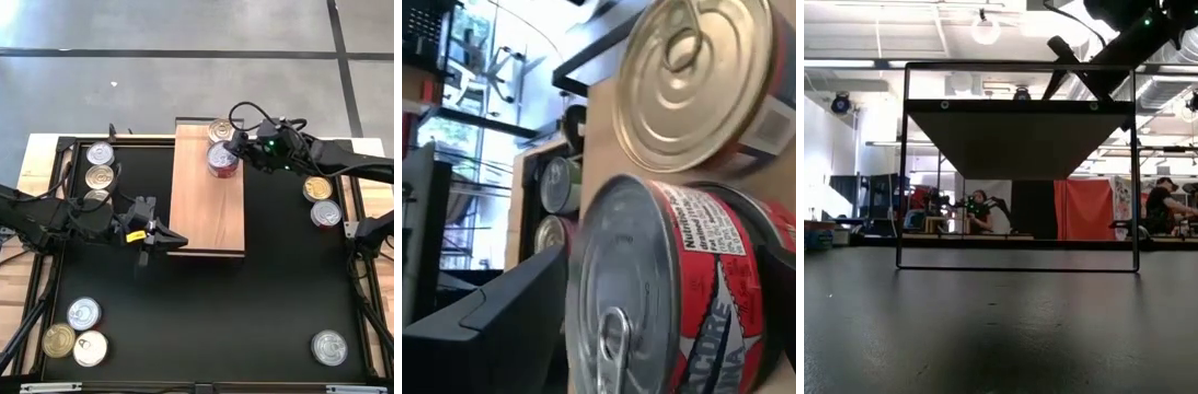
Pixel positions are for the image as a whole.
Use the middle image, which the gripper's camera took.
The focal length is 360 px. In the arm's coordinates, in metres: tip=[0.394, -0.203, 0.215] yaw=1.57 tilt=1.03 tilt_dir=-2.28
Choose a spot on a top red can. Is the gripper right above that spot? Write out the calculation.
Top red can: at (658, 295)
Going straight down, the gripper lands at: (668, 258)
Gap right in the picture ≈ 0.008 m (measured in the arm's xy plane; from this camera angle, the point appears left of the landing spot)
Gap up in the picture ≈ -0.011 m
Picture right, in the arm's axes = (cos(yaw), sin(yaw)) = (cos(1.57), sin(1.57)) = (0.001, 1.000)
Picture up, in the arm's axes = (-sin(yaw), cos(yaw)) = (-1.000, 0.001)
Move = gap right · picture right + gap up · picture up = 0.008 · (0.001, 1.000) + (-0.011) · (-1.000, 0.001) = (0.011, 0.008) m
New position = tip + move = (0.394, -0.203) + (0.011, 0.008) = (0.405, -0.195) m
Length of the move = √(0.011² + 0.008²) = 0.014 m
Lined up (within 0.02 m)? 0.014 < 0.02, so yes
